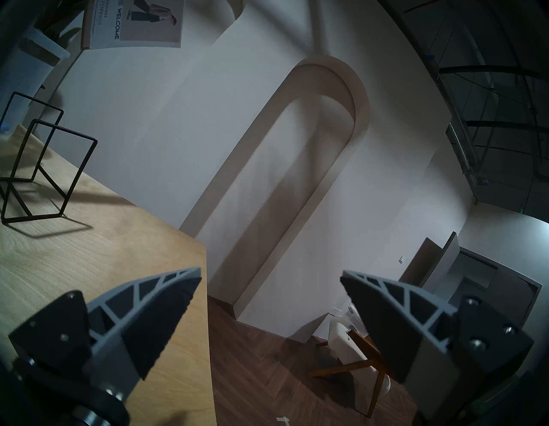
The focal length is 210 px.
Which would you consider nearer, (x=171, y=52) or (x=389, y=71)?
(x=171, y=52)

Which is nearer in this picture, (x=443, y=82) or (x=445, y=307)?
(x=445, y=307)

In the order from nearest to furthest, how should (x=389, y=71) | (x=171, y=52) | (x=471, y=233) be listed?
1. (x=171, y=52)
2. (x=389, y=71)
3. (x=471, y=233)

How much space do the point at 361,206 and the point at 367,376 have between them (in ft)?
4.633

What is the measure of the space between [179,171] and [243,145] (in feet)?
1.712

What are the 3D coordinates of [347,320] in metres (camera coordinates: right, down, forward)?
(0.742, 1.049, 1.932)

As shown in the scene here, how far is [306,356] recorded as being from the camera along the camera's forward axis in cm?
179.0

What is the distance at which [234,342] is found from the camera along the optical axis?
1413mm

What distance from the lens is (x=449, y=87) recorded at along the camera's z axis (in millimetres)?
1841

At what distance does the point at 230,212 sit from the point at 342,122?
4.047ft

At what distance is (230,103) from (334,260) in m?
1.509

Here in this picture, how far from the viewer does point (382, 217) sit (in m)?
1.929

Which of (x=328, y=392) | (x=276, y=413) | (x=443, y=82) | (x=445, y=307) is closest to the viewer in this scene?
(x=445, y=307)

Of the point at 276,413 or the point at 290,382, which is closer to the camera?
the point at 276,413

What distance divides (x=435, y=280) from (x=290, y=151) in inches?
103.93

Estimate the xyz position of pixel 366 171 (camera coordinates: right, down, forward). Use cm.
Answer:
(80.7, -35.2, 173.5)

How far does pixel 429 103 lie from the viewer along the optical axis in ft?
5.933

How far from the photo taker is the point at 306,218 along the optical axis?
1708 millimetres

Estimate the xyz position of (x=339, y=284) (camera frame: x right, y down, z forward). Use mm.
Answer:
(654, 694, 1961)

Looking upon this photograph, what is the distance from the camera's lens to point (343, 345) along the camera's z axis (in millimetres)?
1583

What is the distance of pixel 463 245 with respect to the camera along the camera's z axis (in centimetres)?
274.7

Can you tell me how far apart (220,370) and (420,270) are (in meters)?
2.901

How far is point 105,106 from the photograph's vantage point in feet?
3.892
